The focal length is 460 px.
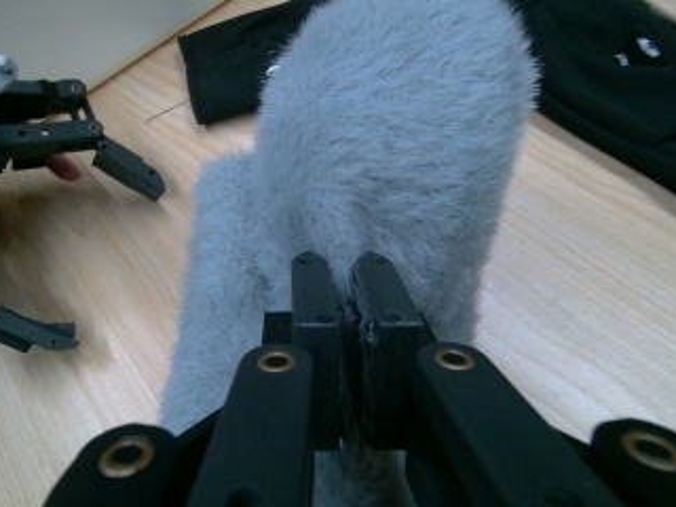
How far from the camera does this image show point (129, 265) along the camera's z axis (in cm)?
23.9

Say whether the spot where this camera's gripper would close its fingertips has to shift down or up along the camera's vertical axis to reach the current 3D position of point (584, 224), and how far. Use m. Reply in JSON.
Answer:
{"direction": "up", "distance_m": 0.020}

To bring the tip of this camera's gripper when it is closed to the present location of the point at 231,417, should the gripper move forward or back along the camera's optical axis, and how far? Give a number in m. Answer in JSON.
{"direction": "back", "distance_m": 0.055}

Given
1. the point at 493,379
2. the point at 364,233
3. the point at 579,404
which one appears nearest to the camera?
the point at 493,379

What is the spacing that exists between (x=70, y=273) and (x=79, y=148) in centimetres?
6.8

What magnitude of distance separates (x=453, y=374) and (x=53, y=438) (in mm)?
207

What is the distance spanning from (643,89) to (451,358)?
0.792ft

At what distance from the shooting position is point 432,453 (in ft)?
0.23

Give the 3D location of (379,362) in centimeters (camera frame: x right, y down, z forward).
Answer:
(0.7, 1.8, 7.7)

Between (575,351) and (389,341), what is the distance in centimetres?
15.6

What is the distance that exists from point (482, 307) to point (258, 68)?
18.9 centimetres

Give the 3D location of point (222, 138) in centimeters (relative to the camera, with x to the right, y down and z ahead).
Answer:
(-7.1, -7.1, 27.6)

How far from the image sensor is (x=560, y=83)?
0.828 feet

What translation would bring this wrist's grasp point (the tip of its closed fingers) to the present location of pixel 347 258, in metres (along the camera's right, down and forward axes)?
(0.003, -0.005, -0.008)

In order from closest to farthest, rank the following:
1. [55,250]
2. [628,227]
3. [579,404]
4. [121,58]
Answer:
[579,404] < [628,227] < [55,250] < [121,58]

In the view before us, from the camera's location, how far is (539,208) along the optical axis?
0.23 metres

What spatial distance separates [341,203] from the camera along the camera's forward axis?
10.6 cm

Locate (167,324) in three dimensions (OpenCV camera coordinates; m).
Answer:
(-0.084, 0.035, 0.220)

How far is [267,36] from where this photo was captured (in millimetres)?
291

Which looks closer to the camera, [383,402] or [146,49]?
[383,402]

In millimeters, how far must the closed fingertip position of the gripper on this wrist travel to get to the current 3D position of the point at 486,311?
121

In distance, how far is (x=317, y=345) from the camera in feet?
0.25

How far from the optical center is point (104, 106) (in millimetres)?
299

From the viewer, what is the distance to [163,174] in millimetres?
267

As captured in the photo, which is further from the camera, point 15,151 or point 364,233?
point 15,151

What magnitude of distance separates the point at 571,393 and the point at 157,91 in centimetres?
29.3

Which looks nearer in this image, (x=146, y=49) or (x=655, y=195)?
(x=655, y=195)
